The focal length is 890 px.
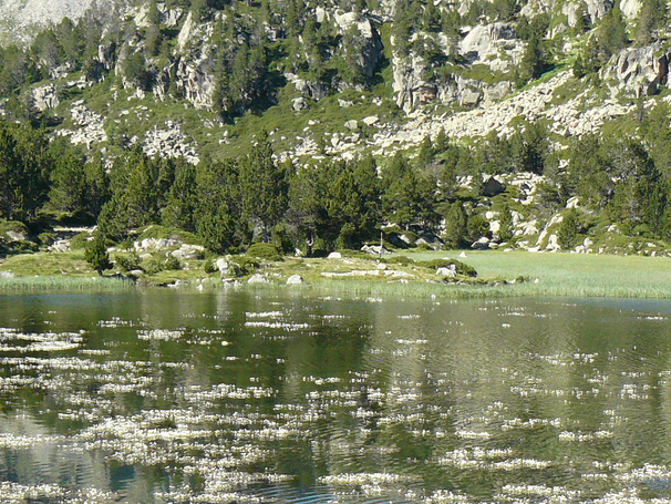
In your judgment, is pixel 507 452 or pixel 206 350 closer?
pixel 507 452

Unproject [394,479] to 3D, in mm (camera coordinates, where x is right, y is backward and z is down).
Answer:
(2159, -32332, 8450)

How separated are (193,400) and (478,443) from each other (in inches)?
643

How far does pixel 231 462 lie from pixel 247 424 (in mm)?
6828

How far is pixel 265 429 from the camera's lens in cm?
4018

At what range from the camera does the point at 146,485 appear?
3102 centimetres

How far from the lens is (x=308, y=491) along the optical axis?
30803mm

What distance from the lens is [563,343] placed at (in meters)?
71.9

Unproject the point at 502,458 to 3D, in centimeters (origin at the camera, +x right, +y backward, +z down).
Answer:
(665, -3546, 837)

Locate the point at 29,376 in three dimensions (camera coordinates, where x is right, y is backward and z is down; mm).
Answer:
(-18799, -53390, 7730)

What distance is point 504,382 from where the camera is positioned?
5365 centimetres

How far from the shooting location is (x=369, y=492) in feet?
101

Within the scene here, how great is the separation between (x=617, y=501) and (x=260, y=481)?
12.4m

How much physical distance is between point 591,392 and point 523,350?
17.3m

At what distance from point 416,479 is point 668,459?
35.6ft

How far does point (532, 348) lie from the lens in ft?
226

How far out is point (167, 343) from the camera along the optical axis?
229ft

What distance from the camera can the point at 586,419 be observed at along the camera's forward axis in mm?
43161

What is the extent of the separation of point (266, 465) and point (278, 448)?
2.83 m
